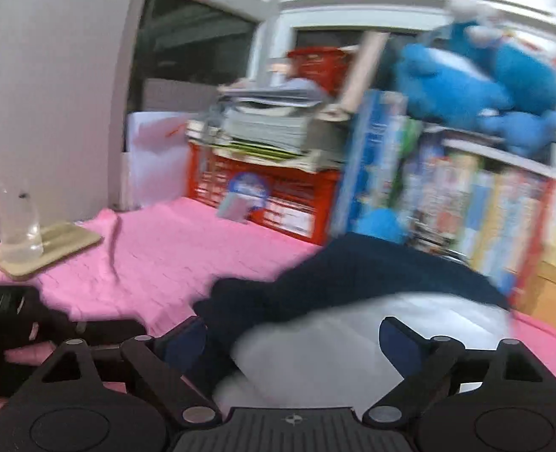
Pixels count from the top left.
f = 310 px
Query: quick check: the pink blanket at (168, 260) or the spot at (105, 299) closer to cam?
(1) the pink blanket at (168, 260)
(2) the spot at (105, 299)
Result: (2) the spot at (105, 299)
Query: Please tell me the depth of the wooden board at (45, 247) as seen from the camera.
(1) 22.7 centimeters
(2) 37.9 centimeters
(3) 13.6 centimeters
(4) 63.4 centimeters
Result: (2) 37.9 centimeters
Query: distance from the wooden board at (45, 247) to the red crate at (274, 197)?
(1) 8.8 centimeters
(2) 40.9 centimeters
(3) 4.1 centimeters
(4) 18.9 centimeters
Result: (2) 40.9 centimeters
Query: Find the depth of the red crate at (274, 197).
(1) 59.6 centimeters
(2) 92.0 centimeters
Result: (1) 59.6 centimeters
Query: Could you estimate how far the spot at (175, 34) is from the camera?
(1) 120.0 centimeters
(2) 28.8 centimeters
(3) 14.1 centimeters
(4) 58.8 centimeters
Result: (4) 58.8 centimeters
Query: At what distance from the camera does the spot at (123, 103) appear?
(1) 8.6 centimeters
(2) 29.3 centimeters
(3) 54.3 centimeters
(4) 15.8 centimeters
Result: (3) 54.3 centimeters
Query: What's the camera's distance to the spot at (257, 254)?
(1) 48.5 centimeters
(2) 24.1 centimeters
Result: (1) 48.5 centimeters
